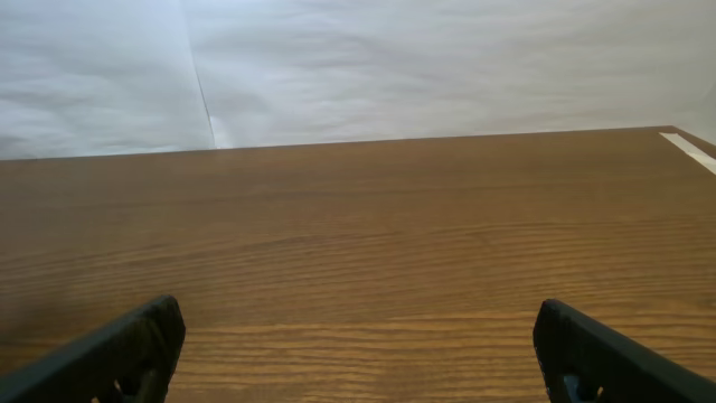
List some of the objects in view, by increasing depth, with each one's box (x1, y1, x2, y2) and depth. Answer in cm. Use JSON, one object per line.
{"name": "white tape strip", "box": [660, 133, 716, 175], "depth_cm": 53.8}
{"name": "white paper sheet", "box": [0, 0, 213, 159], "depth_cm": 56.9}
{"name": "white paper sheet", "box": [186, 0, 716, 147], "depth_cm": 57.6}

